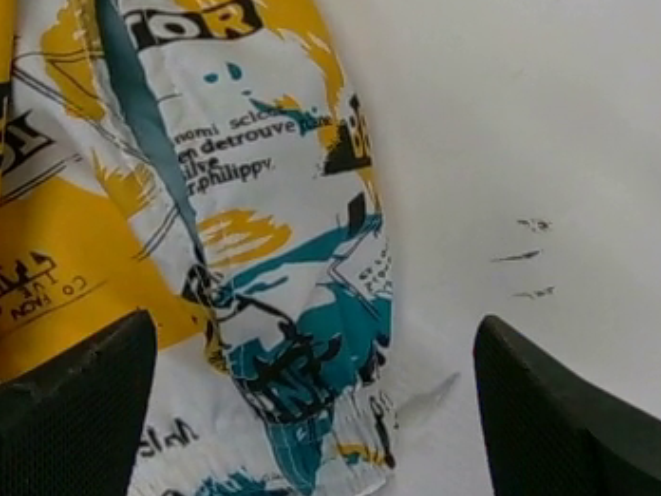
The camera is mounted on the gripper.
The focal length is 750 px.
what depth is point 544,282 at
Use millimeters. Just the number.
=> 240
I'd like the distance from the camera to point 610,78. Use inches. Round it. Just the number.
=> 9
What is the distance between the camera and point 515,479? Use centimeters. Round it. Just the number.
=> 11
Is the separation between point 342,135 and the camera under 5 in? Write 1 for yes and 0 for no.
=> 0
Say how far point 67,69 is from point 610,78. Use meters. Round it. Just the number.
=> 0.16
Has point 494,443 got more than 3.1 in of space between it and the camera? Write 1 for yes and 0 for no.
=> 1
